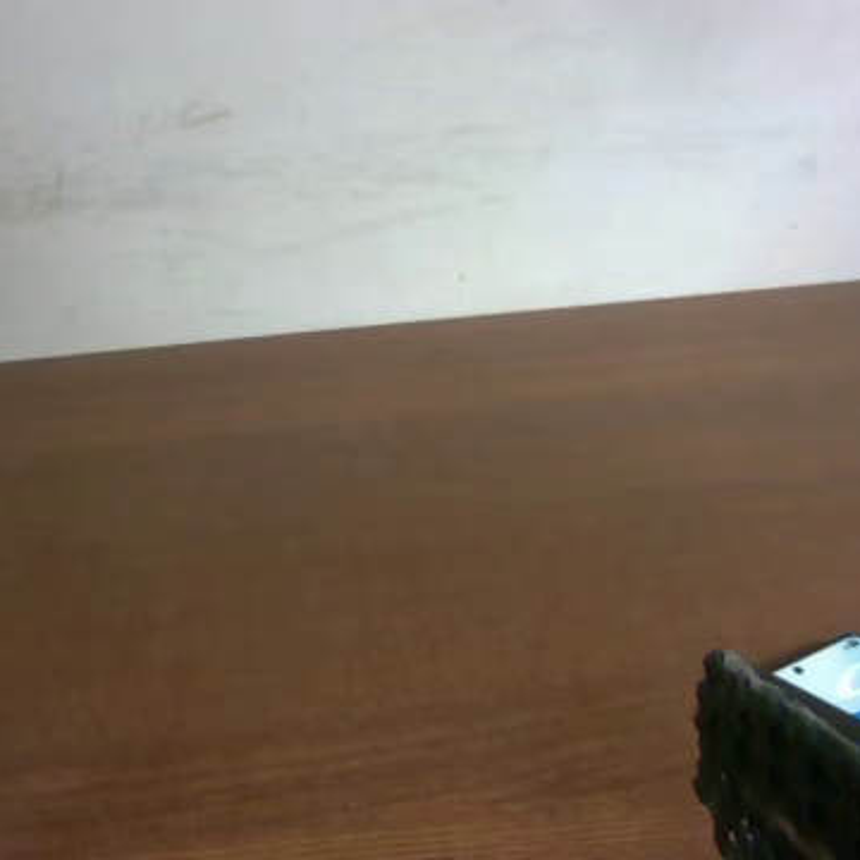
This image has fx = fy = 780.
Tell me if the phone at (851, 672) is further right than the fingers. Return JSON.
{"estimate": true}
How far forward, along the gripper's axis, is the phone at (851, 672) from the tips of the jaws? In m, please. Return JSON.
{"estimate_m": 0.151}
